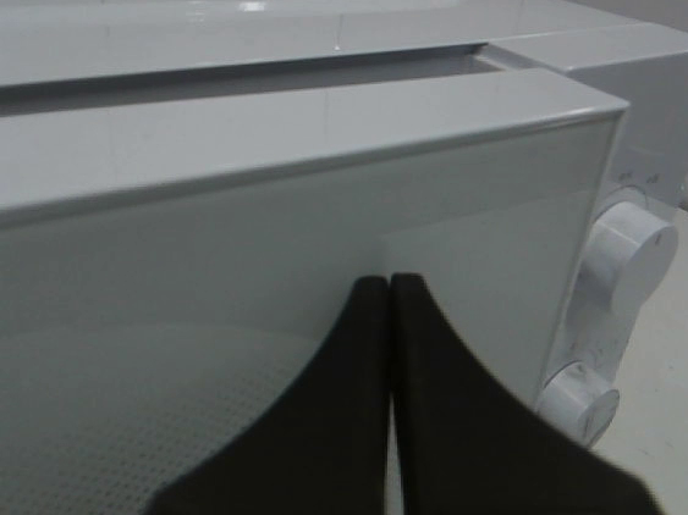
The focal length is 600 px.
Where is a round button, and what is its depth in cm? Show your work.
Position in the image: (631, 243)
Edges: (600, 303), (649, 212)
Apparent size = √((649 − 600)² + (303 − 212)²) = 103 px
True size ≈ 3.3 cm
Distance from the camera = focal length × true size ÷ apparent size = 600 × 3.3 ÷ 103 = 19.2 cm
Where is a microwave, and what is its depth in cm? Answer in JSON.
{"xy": [411, 131], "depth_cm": 11.3}
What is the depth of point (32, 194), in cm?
8.0
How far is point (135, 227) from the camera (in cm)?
8.8
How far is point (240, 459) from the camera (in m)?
0.062
